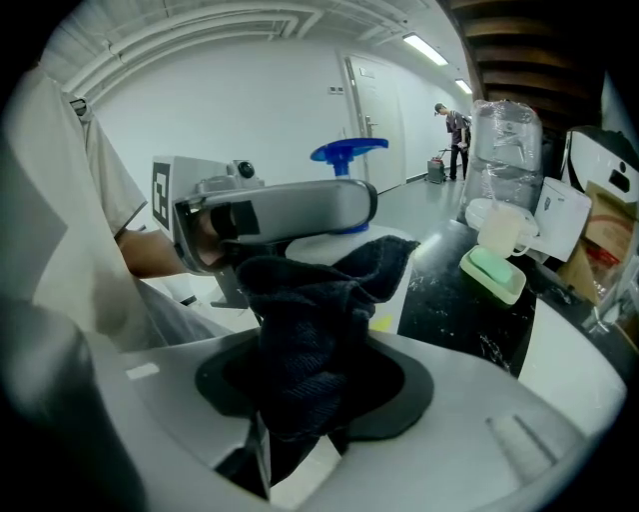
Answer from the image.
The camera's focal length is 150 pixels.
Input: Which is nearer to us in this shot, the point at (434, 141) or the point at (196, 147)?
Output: The point at (196, 147)
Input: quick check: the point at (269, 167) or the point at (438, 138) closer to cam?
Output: The point at (269, 167)
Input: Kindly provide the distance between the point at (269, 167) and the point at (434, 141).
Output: 333 cm
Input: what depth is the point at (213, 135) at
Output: 106 cm
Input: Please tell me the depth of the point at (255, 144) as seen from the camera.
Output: 128 cm
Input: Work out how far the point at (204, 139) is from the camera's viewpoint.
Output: 104 cm
